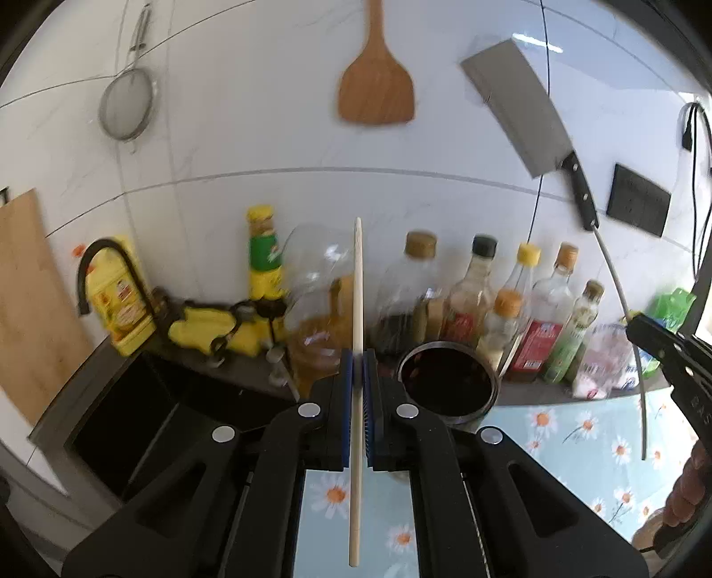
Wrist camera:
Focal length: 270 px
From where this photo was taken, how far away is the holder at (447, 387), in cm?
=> 29.2
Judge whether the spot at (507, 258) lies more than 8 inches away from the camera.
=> yes
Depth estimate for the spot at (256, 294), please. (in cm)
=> 39.3
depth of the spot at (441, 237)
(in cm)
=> 36.9
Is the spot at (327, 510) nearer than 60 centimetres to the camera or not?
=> yes
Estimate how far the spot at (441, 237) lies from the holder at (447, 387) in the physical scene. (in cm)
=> 20.3
